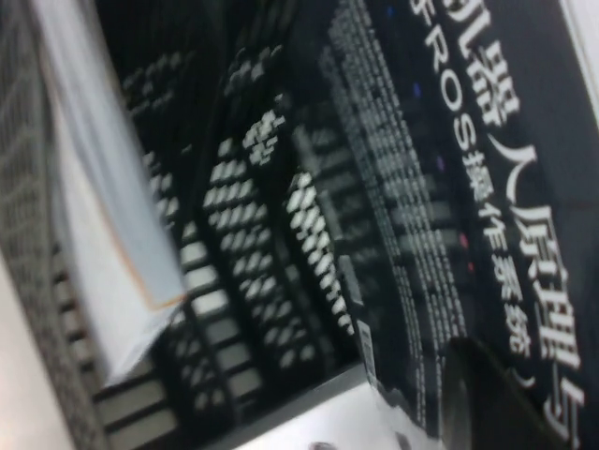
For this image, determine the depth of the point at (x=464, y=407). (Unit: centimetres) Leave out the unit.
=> 9.4
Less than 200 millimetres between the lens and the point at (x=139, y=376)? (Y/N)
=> N.
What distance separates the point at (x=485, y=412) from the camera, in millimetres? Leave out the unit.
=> 82
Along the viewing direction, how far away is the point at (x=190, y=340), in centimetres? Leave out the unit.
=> 42.6
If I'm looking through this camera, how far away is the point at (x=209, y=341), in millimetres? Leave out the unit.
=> 432
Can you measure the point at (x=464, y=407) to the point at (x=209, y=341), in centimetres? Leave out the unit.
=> 35.5
